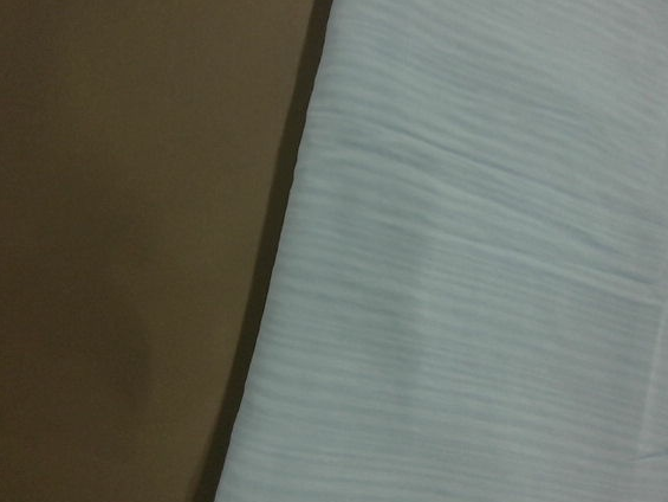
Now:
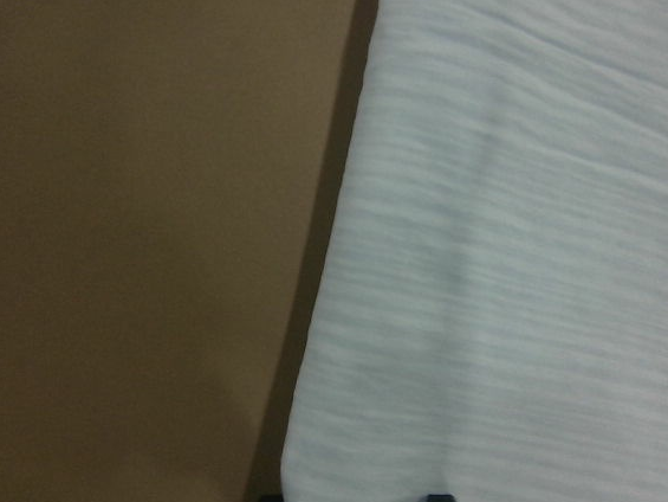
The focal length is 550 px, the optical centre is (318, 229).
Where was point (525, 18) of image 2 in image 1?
[424, 130]
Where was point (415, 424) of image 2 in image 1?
[331, 466]
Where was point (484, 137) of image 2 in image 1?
[390, 228]
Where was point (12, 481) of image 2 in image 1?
out of view
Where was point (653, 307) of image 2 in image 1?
[529, 364]
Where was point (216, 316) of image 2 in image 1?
[167, 379]
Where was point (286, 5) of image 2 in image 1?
[228, 121]
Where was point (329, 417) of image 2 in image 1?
[260, 462]
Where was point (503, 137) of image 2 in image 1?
[405, 228]
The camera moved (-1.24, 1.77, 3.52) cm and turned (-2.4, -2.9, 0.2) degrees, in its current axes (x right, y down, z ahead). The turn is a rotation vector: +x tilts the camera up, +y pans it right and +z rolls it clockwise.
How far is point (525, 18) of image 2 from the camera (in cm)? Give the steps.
Same point in image 1: (424, 130)
Lens distortion: small
Corrected for the turn = (424, 130) rotated by (2.4, 2.9, -0.2) degrees = (454, 104)
Disparity in y = 104 - 18 = 86 px
Pixels from centre = 104 - 229 = -125 px
Depth = (focal length · move down - pixels from centre · move ahead) / disparity = (550 · 1.77 - (-125) · 3.52) / 86 = (973.5 - (-440)) / 86 = 1413.5 / 86 = 16.4 cm
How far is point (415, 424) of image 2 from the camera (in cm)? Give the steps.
Same point in image 1: (331, 466)
Lens distortion: small
Corrected for the turn = (331, 466) rotated by (2.4, 2.9, -0.2) degrees = (359, 440)
Disparity in x = 359 - 415 = -56 px
Pixels from centre = 359 - 318 = 41 px
Depth = (focal length · move right - pixels from centre · move ahead) / disparity = (550 · (-1.24) - 41 · 3.52) / (-56) = (-682 - 144.32) / (-56) = -826.32 / (-56) = 14.8 cm
